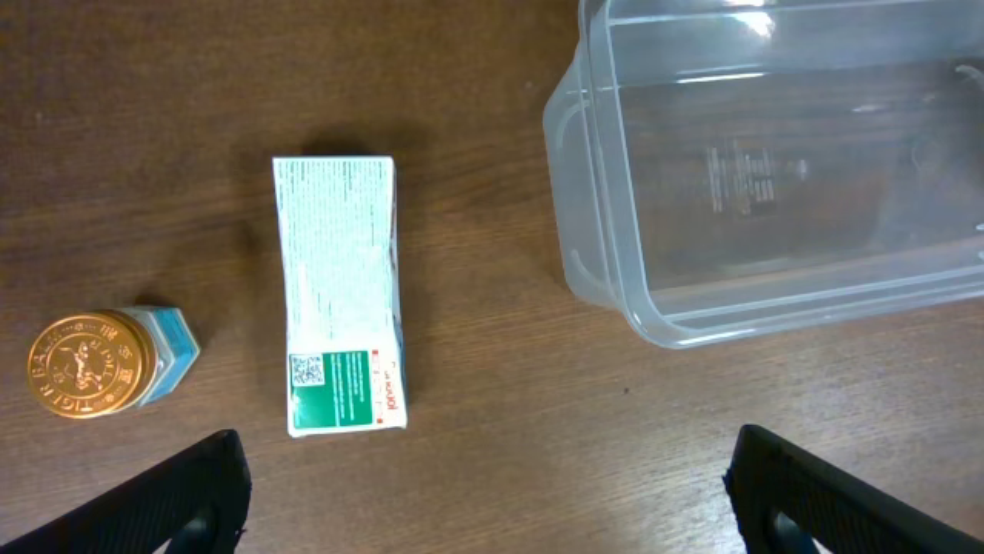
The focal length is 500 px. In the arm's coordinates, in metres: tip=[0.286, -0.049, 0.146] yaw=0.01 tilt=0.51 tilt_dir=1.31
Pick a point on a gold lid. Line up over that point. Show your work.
Gold lid: at (86, 362)
Spot straight below the gripper: (444, 355)
Offset right in the picture ≈ -0.132 m
Offset up in the picture ≈ 0.004 m
Picture right, in the arm's axes = (cos(yaw), sin(yaw)) = (cos(0.01), sin(0.01)) = (1.000, 0.010)
Picture up, in the arm's axes = (-sin(yaw), cos(yaw)) = (-0.010, 1.000)
Move = offset right × picture right + offset up × picture up = -0.132 × (1.000, 0.010) + 0.004 × (-0.010, 1.000) = (-0.132, 0.003) m
New position = tip + move = (0.286, -0.049) + (-0.132, 0.003) = (0.154, -0.046) m
Distance to move = √((-0.132)² + 0.003²) = 0.132 m
Lined up before the move (within 0.02 m)? 0.132 ≥ 0.02, so no
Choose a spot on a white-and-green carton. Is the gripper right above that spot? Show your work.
White-and-green carton: at (335, 191)
Spot straight below the gripper: (444, 355)
Offset right in the picture ≈ -0.049 m
Offset up in the picture ≈ 0.074 m
Picture right, in the arm's axes = (cos(yaw), sin(yaw)) = (cos(0.01), sin(0.01)) = (1.000, 0.010)
Picture up, in the arm's axes = (-sin(yaw), cos(yaw)) = (-0.010, 1.000)
Move = offset right × picture right + offset up × picture up = -0.049 × (1.000, 0.010) + 0.074 × (-0.010, 1.000) = (-0.050, 0.074) m
New position = tip + move = (0.286, -0.049) + (-0.050, 0.074) = (0.236, 0.025) m
Distance to move = √((-0.050)² + 0.074²) = 0.089 m
Lined up (within 0.02 m)? 0.089 ≥ 0.02, so no
